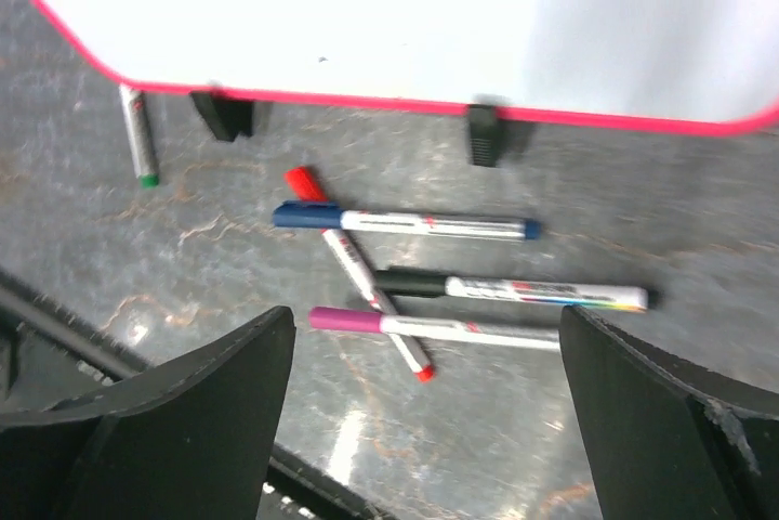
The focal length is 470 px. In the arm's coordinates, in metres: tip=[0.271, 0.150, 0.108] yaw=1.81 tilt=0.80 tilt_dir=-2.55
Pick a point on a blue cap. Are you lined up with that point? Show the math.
Blue cap: pixel (299, 213)
Going straight down, the gripper lands at: (494, 268)
Offset right in the picture ≈ -0.106 m
Offset up in the picture ≈ 0.027 m
Picture right, in the arm's axes = (cos(yaw), sin(yaw)) = (cos(1.81), sin(1.81)) = (-0.237, 0.972)
Picture up, in the arm's axes = (-sin(yaw), cos(yaw)) = (-0.972, -0.237)
Move = offset right × picture right + offset up × picture up = -0.106 × (-0.237, 0.972) + 0.027 × (-0.972, -0.237) = (-0.001, -0.109) m
Goal = tip + move = (0.271, 0.150) + (-0.001, -0.109) = (0.270, 0.041) m
Length of the move = √((-0.001)² + (-0.109)²) = 0.109 m
Lined up (within 0.02 m)? 0.109 ≥ 0.02, so no
